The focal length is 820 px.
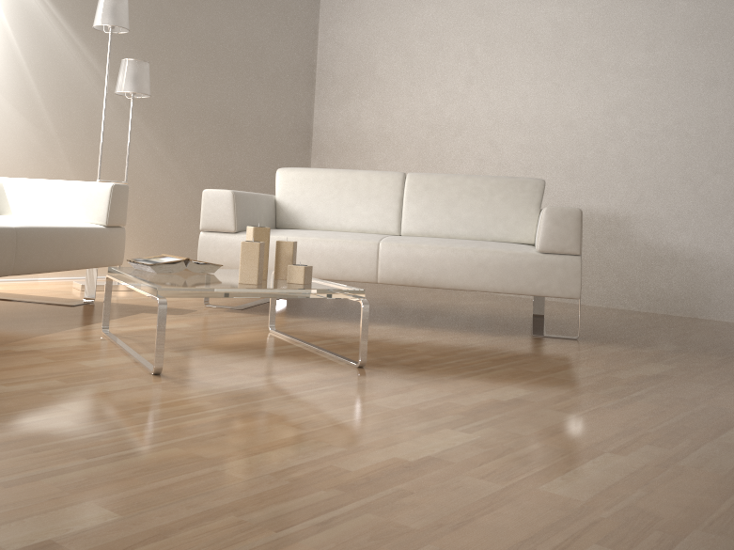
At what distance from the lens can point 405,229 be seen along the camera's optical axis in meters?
4.37

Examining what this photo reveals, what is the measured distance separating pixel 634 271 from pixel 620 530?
158 inches

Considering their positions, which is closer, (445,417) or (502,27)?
(445,417)

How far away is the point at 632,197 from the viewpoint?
17.2 ft

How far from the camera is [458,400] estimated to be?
2.39 metres

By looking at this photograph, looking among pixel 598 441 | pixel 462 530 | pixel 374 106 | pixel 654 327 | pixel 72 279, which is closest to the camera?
pixel 462 530

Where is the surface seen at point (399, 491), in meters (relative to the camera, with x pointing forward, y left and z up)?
(1.59, -0.06, -0.39)

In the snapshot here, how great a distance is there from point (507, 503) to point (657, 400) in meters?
1.17

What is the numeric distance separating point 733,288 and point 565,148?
4.32 feet

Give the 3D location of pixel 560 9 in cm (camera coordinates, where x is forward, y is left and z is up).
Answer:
(545, -132, 179)

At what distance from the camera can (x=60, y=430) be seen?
182cm

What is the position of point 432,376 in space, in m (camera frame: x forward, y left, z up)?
(2.71, -0.21, -0.31)

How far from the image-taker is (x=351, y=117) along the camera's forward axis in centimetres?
653

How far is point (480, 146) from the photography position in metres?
5.86

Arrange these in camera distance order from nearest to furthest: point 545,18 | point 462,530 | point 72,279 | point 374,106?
point 462,530
point 72,279
point 545,18
point 374,106

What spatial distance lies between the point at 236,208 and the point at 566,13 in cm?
288

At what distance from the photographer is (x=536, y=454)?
1900 mm

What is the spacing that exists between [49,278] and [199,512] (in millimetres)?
3902

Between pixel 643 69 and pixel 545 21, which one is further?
pixel 545 21

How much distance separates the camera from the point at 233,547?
50.7 inches

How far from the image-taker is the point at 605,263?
5373 millimetres

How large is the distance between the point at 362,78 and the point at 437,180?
7.75 ft

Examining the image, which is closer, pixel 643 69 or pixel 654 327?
pixel 654 327
